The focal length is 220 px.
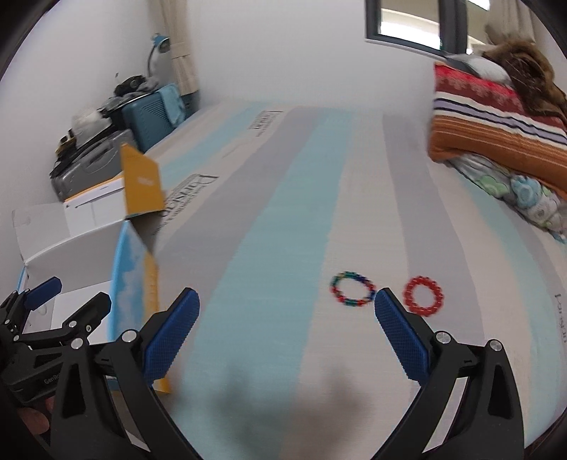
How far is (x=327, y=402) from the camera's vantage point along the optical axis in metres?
0.196

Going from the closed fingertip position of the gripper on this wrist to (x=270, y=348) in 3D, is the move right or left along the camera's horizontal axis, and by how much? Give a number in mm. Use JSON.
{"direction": "left", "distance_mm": 25}

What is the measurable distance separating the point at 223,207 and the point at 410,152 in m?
0.676

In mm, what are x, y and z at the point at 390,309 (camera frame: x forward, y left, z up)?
(93, -49, -38)

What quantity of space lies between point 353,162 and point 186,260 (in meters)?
0.528

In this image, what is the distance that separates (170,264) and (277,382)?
0.267 meters

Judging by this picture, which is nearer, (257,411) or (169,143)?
(257,411)

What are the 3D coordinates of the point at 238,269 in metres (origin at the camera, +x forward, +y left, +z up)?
(0.341, 0.082, -0.063)

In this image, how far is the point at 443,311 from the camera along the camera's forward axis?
0.265 m

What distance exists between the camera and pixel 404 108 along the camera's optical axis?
877mm

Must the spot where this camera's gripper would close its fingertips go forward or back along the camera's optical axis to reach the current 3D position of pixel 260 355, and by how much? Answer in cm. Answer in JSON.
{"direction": "forward", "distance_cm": 11.3}

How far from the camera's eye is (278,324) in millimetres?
274

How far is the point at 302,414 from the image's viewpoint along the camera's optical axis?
0.611ft

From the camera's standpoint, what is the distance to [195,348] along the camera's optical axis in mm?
245

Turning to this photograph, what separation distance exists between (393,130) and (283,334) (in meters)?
0.903

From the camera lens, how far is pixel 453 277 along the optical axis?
0.308 m

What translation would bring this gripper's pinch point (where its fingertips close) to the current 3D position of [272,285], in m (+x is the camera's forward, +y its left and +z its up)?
(0.190, 0.027, -0.045)

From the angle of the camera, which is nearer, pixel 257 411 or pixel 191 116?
pixel 257 411

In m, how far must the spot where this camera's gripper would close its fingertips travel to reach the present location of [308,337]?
0.167

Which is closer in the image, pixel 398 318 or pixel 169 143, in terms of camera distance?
pixel 398 318

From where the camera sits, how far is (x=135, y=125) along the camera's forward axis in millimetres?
761

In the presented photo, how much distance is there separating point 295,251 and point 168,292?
227 mm

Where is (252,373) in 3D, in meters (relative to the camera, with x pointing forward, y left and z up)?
(0.225, 0.045, -0.176)

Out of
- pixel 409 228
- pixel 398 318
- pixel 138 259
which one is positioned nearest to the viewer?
pixel 398 318

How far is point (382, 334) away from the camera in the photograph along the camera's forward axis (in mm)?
254

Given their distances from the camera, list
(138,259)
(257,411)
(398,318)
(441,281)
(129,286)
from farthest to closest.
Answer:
(441,281) → (138,259) → (129,286) → (257,411) → (398,318)

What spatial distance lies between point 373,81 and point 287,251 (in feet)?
3.264
